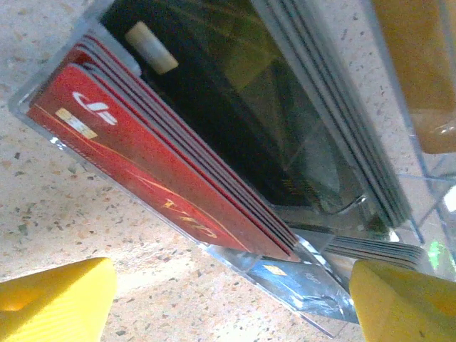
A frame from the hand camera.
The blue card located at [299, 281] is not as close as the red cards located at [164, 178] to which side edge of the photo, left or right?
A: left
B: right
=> A
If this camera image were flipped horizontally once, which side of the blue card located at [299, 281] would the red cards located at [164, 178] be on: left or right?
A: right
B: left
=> A
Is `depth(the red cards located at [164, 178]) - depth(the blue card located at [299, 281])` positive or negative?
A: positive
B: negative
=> B
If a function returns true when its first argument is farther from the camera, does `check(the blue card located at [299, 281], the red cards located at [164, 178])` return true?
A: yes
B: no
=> A
